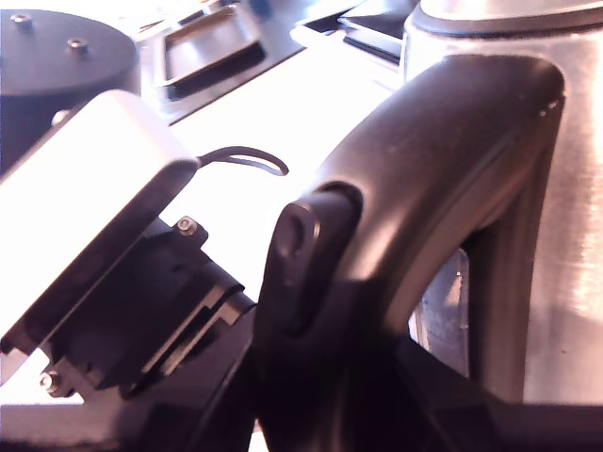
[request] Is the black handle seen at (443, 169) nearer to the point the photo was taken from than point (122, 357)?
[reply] Yes
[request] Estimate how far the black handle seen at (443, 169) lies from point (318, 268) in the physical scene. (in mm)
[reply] Looks like 28 millimeters.
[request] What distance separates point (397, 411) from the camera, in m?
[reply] Estimated at 0.094 meters.
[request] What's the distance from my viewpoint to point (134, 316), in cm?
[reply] 15.3 centimeters or so.
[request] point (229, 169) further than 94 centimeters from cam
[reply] No
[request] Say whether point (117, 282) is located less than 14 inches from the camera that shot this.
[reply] Yes
